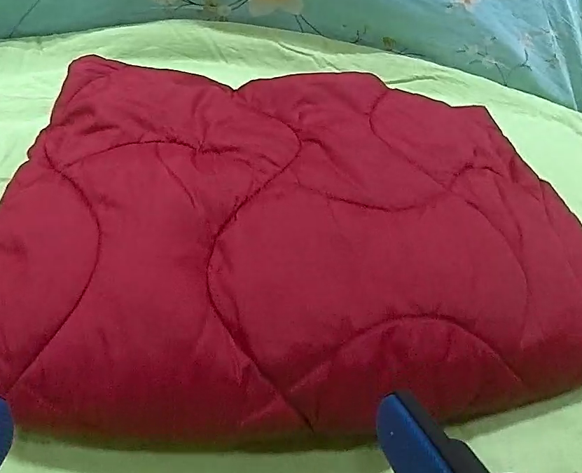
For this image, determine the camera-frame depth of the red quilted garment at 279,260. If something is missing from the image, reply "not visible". Somewhere near 211 mm.
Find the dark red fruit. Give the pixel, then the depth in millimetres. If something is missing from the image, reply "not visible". not visible
